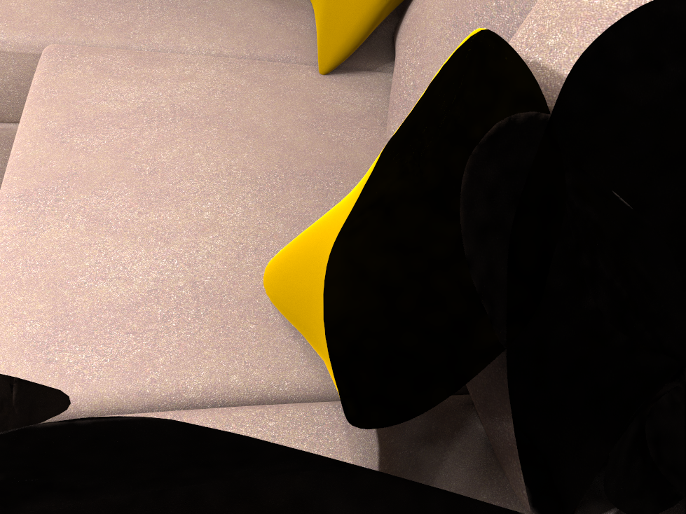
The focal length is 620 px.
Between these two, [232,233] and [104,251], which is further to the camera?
[232,233]

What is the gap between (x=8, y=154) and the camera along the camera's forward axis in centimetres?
168

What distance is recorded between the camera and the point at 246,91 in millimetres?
1447

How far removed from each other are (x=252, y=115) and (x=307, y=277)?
1.91ft

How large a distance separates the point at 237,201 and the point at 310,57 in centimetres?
67

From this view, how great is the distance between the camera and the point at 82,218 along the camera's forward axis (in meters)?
1.08

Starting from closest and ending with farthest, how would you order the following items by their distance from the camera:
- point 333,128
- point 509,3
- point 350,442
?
point 350,442, point 509,3, point 333,128

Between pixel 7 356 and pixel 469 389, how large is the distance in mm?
684

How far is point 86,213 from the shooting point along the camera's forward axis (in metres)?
1.09

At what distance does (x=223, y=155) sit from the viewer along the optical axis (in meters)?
1.24

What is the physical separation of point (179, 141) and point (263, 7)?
0.68 meters

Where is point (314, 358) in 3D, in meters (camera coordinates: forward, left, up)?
(0.98, 0.05, -0.16)

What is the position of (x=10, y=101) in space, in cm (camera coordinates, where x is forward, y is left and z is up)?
(157, 83, 39)

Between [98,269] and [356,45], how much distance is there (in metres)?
0.89

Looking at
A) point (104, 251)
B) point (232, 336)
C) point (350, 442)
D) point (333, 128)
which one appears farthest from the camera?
point (333, 128)

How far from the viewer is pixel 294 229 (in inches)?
45.1

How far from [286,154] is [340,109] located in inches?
10.2

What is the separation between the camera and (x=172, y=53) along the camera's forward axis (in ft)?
5.04

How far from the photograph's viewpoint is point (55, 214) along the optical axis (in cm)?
108

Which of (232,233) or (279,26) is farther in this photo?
(279,26)

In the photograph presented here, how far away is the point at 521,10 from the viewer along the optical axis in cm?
124

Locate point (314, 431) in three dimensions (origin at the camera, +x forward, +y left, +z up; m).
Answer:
(0.89, 0.04, -0.25)

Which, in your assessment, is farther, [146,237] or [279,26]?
[279,26]
